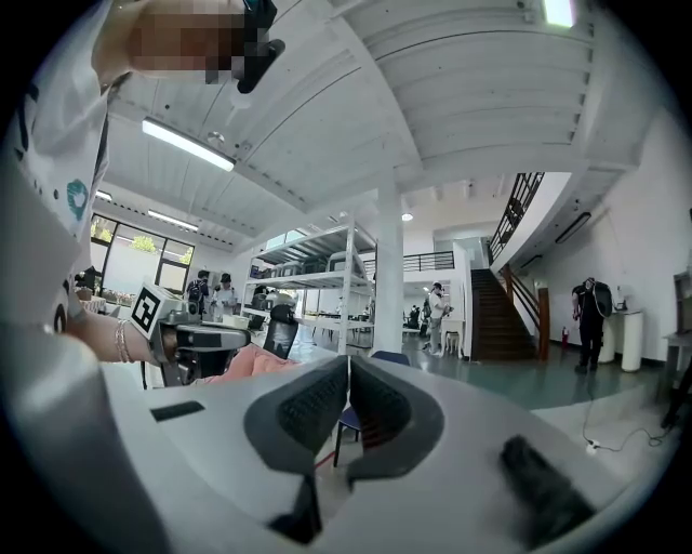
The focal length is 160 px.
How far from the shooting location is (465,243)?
621.2cm

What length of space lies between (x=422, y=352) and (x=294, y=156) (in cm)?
421.9

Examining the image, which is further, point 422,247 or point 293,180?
point 422,247

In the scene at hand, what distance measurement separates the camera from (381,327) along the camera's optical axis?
1505mm

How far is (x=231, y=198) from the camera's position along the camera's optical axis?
8.229ft

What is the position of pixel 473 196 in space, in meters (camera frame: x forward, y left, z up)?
(5.472, -5.144, 3.421)

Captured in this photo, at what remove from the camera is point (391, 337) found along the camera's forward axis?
4.712 feet

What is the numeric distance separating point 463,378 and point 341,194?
10.119ft

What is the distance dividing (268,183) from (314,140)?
1.00 meters

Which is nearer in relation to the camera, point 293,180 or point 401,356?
point 401,356

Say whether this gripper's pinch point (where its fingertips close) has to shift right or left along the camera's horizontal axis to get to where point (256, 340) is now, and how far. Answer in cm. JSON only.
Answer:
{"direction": "left", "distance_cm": 120.8}

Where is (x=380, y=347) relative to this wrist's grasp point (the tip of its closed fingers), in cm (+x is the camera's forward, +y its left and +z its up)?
(135.7, -29.2, -60.3)

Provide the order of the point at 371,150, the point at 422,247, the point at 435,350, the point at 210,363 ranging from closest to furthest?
the point at 210,363
the point at 371,150
the point at 435,350
the point at 422,247

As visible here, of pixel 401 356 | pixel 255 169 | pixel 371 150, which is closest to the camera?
pixel 401 356

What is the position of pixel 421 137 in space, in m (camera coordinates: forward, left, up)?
(1.341, -0.756, 1.488)

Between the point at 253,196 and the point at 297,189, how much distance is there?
90.0 cm

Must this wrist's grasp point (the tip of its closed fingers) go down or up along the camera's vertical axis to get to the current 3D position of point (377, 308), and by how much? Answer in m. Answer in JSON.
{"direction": "down", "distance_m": 0.244}

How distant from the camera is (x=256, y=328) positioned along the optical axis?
8.336 feet

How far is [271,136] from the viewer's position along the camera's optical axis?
1410mm

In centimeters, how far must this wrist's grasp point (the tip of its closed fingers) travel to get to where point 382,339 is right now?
149.6

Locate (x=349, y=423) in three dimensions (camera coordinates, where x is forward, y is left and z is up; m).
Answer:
(0.826, 0.000, -0.908)

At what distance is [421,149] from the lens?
1485mm

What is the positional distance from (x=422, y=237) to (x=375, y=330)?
6726mm

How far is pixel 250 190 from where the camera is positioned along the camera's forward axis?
93.07 inches

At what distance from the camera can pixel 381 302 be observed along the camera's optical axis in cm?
156.1

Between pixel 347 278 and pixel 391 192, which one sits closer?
pixel 347 278

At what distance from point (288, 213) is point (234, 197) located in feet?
3.56
